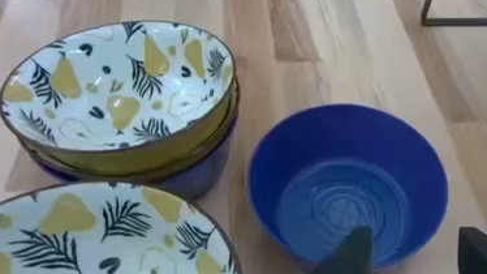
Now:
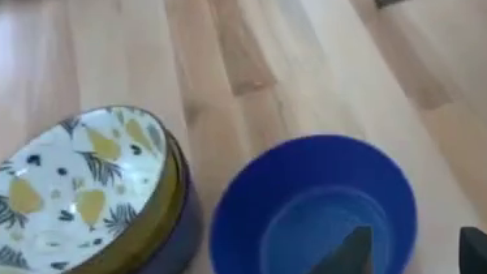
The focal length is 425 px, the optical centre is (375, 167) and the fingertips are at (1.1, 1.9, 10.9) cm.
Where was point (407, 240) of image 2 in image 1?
[426, 223]
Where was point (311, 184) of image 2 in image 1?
[345, 152]
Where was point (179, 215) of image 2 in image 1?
[215, 146]
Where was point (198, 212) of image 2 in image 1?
[230, 149]
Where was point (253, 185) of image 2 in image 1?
[291, 138]
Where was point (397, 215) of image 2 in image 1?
[419, 199]
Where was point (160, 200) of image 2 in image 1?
[206, 126]
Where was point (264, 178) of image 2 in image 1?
[303, 133]
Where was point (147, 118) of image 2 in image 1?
[214, 43]
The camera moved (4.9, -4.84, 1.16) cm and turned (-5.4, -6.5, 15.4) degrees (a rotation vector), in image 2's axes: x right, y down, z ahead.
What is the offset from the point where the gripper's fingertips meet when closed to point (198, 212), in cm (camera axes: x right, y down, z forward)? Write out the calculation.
Same point in image 1: (230, 149)
Lens distortion: small
Corrected for the turn = (230, 149) rotated by (5.4, 6.5, -15.4) degrees = (276, 142)
Shift in x = 276 - 198 = 78 px
Pixels from centre = 276 - 375 = -99 px
Depth = (focal length * move right - pixels from centre * move ahead) / shift = (425 * 4.9 - (-99) * 1.16) / 78 = (2082.5 - (-114.84)) / 78 = 2197.34 / 78 = 28.2 cm
Right of the camera = (x - centre x) * depth / focal length = (198 - 375) * 28.2 / 425 = -11.7 cm
Down from the camera = (y - centre y) * depth / focal length = (212 - 167) * 28.2 / 425 = 3.0 cm
Offset = (right, down, depth) - fingertips = (-11.7, 3.0, 28.2) - (1.1, 1.9, 10.9) = (-12.8, 1.1, 17.3) cm
Is that point where the fingertips would close? no
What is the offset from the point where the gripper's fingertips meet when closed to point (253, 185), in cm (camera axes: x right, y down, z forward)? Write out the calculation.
Same point in image 1: (291, 138)
Lens distortion: small
Corrected for the turn = (291, 138) rotated by (5.4, 6.5, -15.4) degrees = (329, 116)
Shift in x = 329 - 253 = 76 px
Pixels from centre = 329 - 375 = -46 px
Depth = (focal length * move right - pixels from centre * move ahead) / shift = (425 * 4.9 - (-46) * 1.16) / 76 = (2082.5 - (-53.36)) / 76 = 2135.86 / 76 = 28.1 cm
Right of the camera = (x - centre x) * depth / focal length = (253 - 375) * 28.1 / 425 = -8.1 cm
Down from the camera = (y - centre y) * depth / focal length = (185 - 167) * 28.1 / 425 = 1.2 cm
Offset = (right, down, depth) - fingertips = (-8.1, 1.2, 28.1) - (1.1, 1.9, 10.9) = (-9.2, -0.7, 17.2) cm
Is that point where the fingertips would close? no
